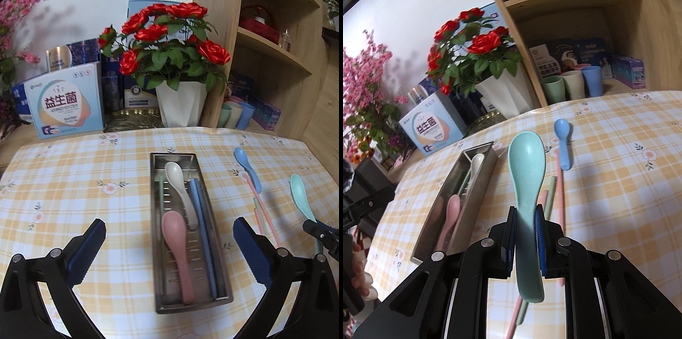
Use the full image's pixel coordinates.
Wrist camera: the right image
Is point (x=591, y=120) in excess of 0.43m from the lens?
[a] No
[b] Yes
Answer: a
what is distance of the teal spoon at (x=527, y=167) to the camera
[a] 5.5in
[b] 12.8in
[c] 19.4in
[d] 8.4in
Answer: a
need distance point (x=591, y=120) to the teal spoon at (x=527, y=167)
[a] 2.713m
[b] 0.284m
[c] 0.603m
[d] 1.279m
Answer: b
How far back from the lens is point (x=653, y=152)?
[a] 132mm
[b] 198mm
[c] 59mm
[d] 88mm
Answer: b
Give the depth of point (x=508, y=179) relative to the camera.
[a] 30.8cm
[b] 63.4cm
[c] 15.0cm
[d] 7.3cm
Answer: a
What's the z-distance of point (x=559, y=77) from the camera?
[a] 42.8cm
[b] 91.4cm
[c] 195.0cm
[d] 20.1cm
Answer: a
